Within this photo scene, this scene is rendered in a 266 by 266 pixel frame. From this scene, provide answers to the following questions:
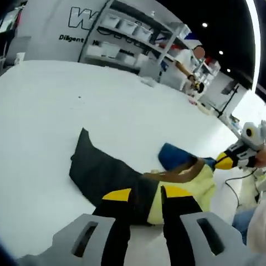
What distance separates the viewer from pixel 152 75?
7.126 feet

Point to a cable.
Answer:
[243,177]

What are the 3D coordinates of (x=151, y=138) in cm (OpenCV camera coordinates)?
(5.3, 1.6, 34.7)

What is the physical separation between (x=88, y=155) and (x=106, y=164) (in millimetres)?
38

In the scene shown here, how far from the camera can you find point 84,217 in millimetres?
54

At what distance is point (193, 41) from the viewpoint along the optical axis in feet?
8.213

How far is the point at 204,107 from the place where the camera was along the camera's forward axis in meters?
1.349

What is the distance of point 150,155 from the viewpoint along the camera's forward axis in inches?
11.32

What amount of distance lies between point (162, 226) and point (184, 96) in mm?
1495

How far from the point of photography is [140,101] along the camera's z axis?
540mm

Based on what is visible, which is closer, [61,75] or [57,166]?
[57,166]

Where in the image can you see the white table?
(39, 116)

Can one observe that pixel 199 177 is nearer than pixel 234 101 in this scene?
Yes

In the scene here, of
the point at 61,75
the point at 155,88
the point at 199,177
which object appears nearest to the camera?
the point at 199,177

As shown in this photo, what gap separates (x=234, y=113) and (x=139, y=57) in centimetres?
463.2

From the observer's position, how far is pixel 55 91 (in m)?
0.327

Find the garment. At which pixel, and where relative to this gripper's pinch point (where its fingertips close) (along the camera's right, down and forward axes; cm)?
[100,172], offset (-7.1, 1.8, 7.2)

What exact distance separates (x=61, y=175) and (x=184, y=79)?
5.771 feet

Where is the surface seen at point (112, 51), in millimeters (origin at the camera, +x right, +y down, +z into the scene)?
(-432, -1540, 1825)

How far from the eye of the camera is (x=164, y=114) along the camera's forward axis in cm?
54.0
